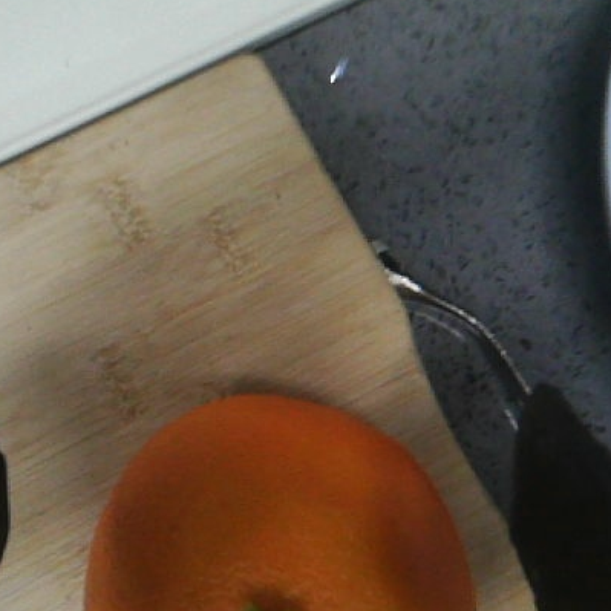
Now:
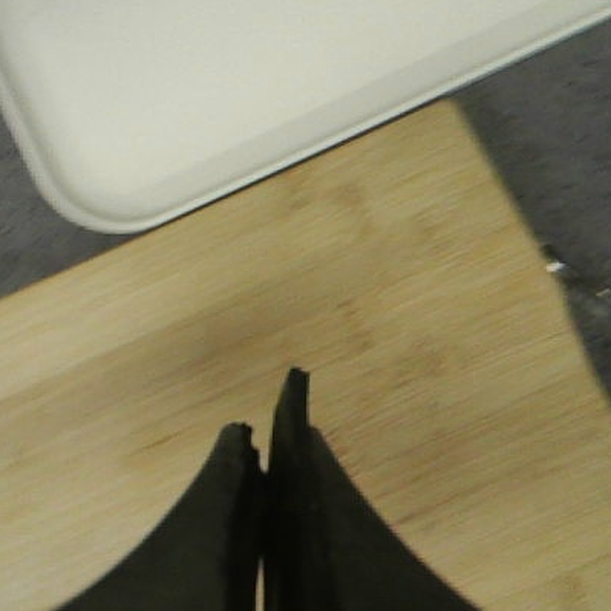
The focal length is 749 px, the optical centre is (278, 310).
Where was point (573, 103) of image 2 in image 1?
[417, 57]
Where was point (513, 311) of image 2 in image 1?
[342, 347]
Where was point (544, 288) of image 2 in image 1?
[381, 313]
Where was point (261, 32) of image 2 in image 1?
out of view
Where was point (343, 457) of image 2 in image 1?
hidden
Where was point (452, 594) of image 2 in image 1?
on the gripper
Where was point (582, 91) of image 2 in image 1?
[428, 40]
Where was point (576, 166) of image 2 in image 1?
[424, 142]
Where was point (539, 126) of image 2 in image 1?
[374, 89]
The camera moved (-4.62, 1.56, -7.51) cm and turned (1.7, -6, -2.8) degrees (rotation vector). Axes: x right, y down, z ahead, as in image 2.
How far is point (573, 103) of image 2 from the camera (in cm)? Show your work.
In image 1: (417, 57)
Lens distortion: small
Corrected for the turn = (417, 57) rotated by (-1.7, 6, 2.8) degrees = (510, 84)
Shift in x = 510 - 573 = -63 px
Pixels from centre = 510 - 278 = 232 px
Depth = (focal length * move right - pixels from centre * move ahead) / shift = (749 * (-4.62) - 232 * (-7.51)) / (-63) = (-3460.38 - (-1742.32)) / (-63) = -1718.06 / (-63) = 27.3 cm
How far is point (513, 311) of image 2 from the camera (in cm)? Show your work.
In image 1: (342, 347)
Lens distortion: small
Corrected for the turn = (342, 347) rotated by (-1.7, 6, 2.8) degrees = (420, 375)
Shift in x = 420 - 513 = -93 px
Pixels from centre = 420 - 278 = 142 px
Depth = (focal length * move right - pixels from centre * move ahead) / shift = (749 * (-4.62) - 142 * (-7.51)) / (-93) = (-3460.38 - (-1066.42)) / (-93) = -2393.96 / (-93) = 25.7 cm
